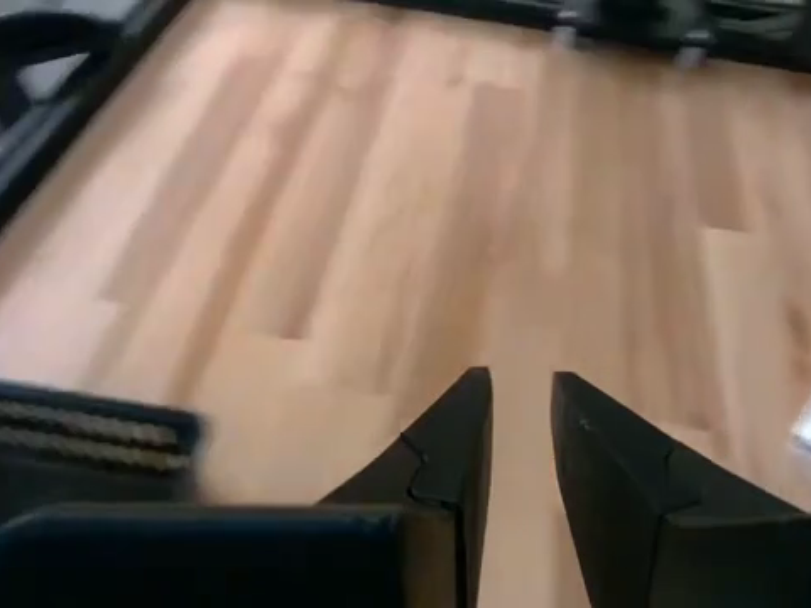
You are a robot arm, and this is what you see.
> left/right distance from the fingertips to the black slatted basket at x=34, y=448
Left by 19.4 centimeters
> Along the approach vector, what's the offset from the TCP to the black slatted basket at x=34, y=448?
9.7 centimeters
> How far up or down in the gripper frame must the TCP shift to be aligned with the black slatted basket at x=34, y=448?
Down by 7.7 centimeters
